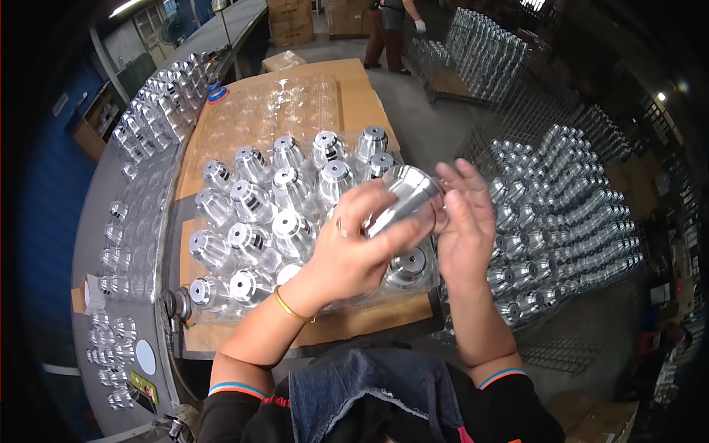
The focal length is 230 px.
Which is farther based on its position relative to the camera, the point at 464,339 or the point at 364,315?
the point at 364,315

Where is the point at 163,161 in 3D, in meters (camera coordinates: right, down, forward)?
(-0.856, -0.315, 0.622)

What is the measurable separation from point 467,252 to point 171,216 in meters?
0.88

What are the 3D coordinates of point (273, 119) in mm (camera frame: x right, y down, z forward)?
(-350, -435, 710)

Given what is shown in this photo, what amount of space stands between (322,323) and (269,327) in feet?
0.88

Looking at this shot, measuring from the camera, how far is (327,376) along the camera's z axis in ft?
0.70

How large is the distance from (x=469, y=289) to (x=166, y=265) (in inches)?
32.31

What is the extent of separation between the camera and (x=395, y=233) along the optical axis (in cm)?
18.6

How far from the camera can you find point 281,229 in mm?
419

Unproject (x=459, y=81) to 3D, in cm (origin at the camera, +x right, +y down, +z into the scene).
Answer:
(112.7, -193.3, 218.6)

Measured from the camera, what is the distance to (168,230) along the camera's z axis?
1.819ft

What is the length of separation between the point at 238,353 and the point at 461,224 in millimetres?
315

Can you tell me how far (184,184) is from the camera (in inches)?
23.94

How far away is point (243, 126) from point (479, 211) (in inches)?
33.35

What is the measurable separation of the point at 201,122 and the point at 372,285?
3.426 feet

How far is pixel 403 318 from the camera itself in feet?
1.72

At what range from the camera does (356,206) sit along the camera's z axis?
0.18 m

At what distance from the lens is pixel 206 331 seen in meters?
0.46

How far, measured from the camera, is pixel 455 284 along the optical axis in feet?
0.79
